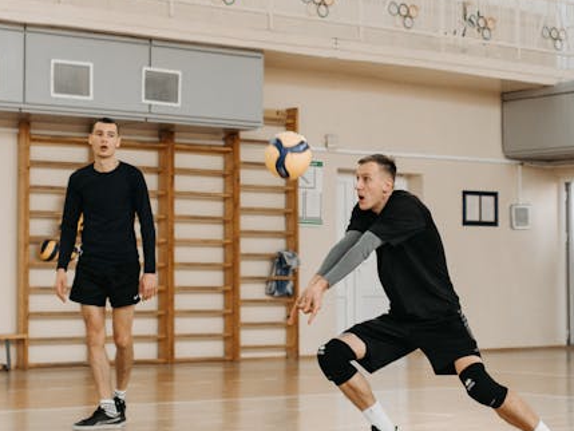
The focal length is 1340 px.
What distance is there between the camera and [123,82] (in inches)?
498

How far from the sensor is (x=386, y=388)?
10322mm

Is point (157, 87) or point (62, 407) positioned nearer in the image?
point (62, 407)

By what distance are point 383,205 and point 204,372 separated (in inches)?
263

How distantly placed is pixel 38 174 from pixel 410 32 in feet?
15.5

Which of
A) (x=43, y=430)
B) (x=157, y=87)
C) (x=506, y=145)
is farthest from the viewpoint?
(x=506, y=145)

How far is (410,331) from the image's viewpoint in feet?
18.9

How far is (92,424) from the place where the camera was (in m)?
7.30

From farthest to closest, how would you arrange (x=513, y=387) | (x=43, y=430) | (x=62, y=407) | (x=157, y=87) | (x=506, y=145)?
(x=506, y=145) > (x=157, y=87) > (x=513, y=387) > (x=62, y=407) > (x=43, y=430)

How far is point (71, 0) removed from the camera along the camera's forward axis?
13293 mm

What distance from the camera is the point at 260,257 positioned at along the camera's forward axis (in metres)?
14.4

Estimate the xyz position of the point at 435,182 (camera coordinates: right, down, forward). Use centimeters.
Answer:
(178, -39, 1603)

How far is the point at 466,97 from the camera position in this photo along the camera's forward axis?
16442 millimetres

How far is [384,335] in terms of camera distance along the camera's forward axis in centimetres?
580

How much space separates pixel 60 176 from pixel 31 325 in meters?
1.48

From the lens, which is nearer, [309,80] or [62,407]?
[62,407]

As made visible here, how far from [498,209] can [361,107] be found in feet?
8.02

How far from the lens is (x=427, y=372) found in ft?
40.7

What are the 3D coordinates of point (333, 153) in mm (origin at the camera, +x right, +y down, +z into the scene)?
(530, -704, 15114)

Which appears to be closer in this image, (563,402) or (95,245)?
(95,245)

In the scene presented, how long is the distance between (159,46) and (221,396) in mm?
4540

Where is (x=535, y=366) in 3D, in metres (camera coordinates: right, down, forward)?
(2.46, 1.49, 13.27)

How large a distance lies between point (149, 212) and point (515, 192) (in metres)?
10.1
